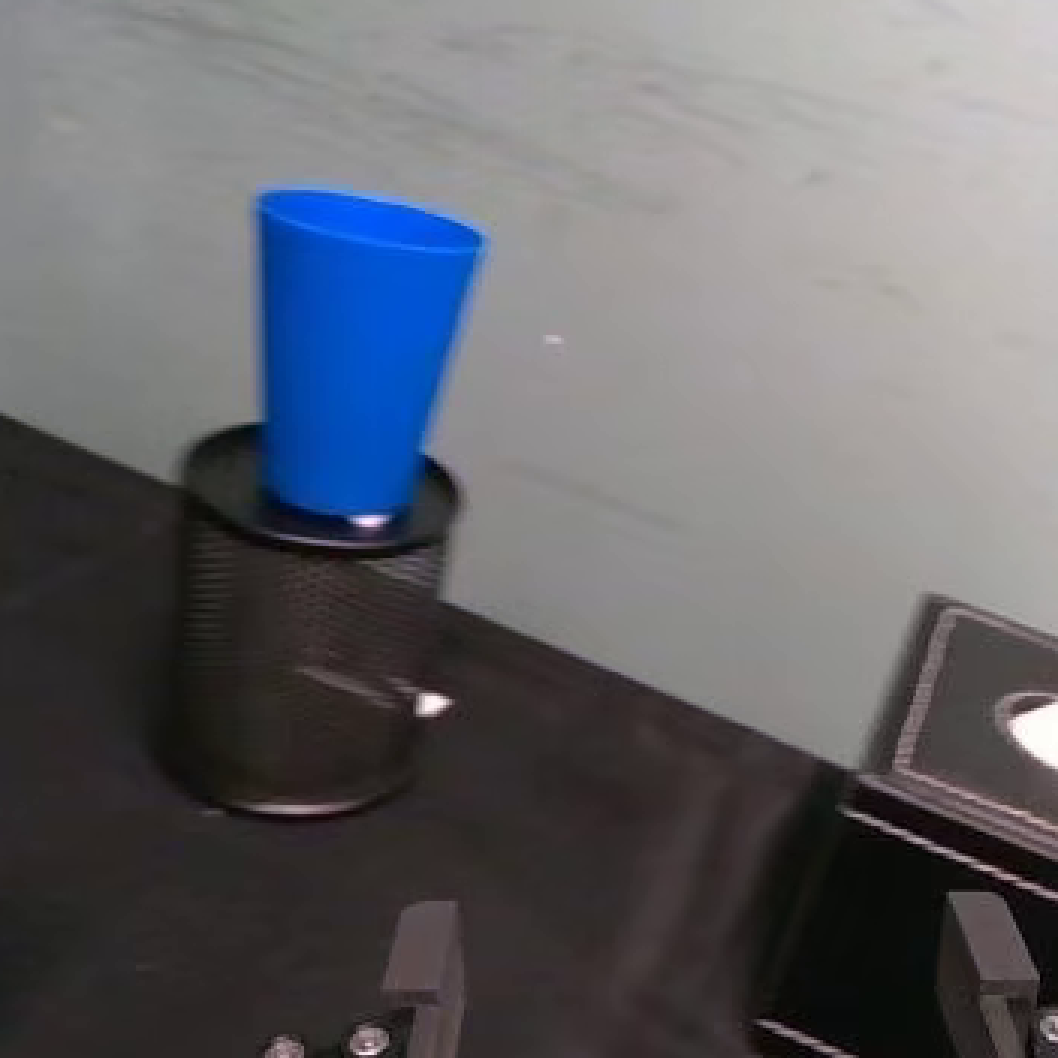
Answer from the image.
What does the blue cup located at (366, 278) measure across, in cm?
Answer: 5.0 cm
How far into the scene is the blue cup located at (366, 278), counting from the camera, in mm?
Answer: 303 mm
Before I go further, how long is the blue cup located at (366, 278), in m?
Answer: 0.094 m
